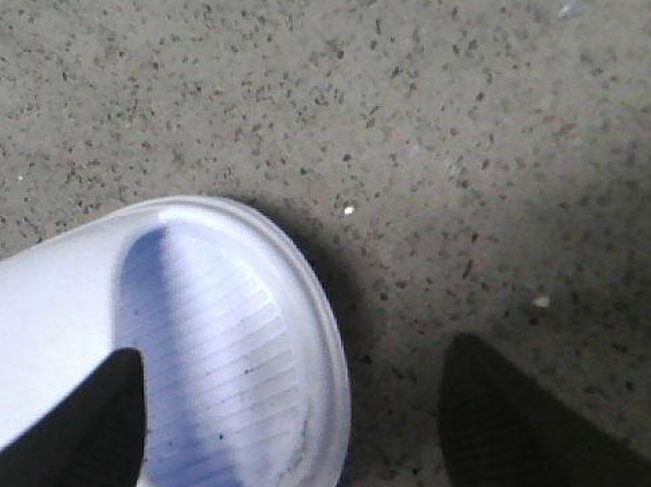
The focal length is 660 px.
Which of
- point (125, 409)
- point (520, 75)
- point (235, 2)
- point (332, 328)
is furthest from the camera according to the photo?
point (235, 2)

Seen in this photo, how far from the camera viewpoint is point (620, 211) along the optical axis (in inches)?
6.18

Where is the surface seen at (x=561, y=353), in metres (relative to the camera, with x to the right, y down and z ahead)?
(0.054, 0.025, 0.155)

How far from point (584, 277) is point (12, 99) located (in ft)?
0.722

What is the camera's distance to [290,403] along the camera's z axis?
0.510 ft

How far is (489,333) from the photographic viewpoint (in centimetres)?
16.3

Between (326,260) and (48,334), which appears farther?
(326,260)

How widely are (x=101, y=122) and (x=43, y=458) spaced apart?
0.577 ft

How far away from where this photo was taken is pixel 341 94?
0.639ft

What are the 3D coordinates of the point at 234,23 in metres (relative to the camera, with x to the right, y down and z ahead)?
(-0.031, -0.075, 0.219)

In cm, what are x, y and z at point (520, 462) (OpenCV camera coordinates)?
(2.4, 2.7, 8.5)

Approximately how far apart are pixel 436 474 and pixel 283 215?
81mm

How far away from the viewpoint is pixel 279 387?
0.522 feet

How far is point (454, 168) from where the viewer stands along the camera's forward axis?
0.575 feet

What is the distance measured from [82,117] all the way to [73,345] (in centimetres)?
11.0

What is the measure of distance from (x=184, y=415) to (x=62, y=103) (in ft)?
0.454

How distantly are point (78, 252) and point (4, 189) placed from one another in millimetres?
95

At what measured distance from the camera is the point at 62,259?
17.3 cm

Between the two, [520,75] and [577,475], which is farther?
[520,75]

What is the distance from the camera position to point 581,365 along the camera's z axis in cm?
15.3

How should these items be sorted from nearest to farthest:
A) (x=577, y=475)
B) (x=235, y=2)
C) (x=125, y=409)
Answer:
(x=577, y=475) → (x=125, y=409) → (x=235, y=2)

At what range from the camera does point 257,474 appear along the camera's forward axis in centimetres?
15.6
